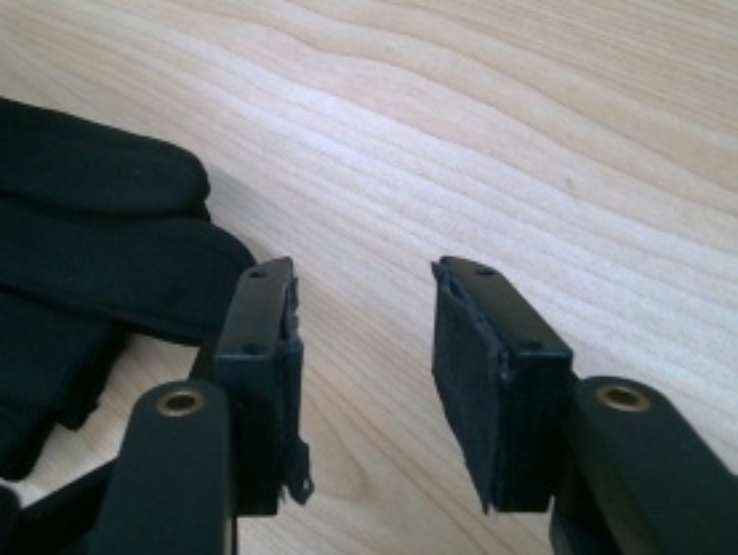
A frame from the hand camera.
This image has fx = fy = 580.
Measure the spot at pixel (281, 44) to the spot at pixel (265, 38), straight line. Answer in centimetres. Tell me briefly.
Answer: Roughly 0.7 centimetres in a straight line.
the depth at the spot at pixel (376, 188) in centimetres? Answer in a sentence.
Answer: It's 17.9 centimetres away.
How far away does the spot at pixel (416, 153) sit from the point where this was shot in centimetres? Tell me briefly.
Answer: Maybe 18.2 centimetres.
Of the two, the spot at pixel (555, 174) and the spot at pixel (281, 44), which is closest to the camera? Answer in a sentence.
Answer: The spot at pixel (555, 174) sits closer.
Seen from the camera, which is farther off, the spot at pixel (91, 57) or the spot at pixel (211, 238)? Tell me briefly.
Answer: Farther: the spot at pixel (91, 57)
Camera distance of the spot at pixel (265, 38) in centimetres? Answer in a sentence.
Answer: The spot at pixel (265, 38) sits about 20.6 centimetres away.
